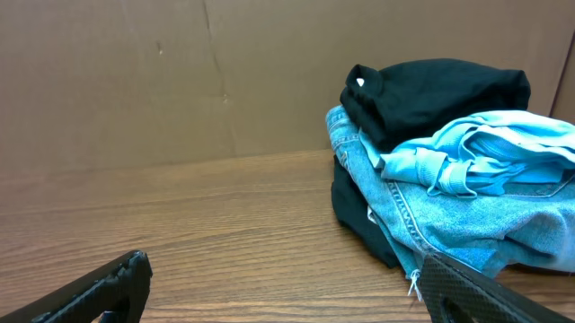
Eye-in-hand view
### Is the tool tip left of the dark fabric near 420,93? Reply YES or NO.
YES.

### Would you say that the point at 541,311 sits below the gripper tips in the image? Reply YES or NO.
YES.

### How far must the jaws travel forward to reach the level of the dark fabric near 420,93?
0.306 meters ahead.

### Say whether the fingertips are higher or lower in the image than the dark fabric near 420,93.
In the image, the fingertips appear lower than the dark fabric near 420,93.

